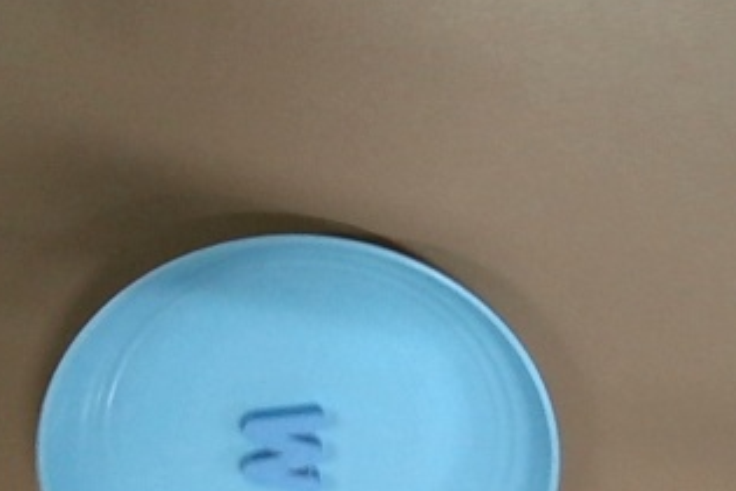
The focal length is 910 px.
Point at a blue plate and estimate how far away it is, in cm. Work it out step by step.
Position in the image: (297, 447)
Opposite edges: (38, 455), (557, 455)
Size in the image = 557 - 38 = 519 px
Real size ≈ 19.5 cm
Depth = focal length * real size / size in the image = 910 * 19.5 / 519 = 34.2 cm
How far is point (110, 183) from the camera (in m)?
0.320
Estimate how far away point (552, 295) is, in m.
0.344
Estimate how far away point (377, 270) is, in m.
0.327
